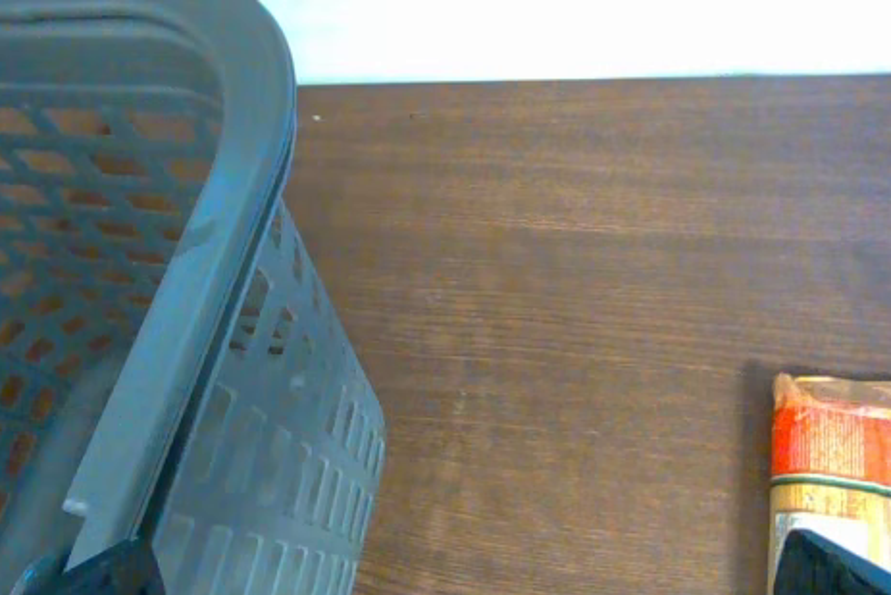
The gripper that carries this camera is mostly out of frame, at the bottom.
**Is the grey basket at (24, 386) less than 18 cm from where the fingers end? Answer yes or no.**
no

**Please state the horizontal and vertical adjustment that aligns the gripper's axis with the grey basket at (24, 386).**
left 29.5 cm, down 12.8 cm

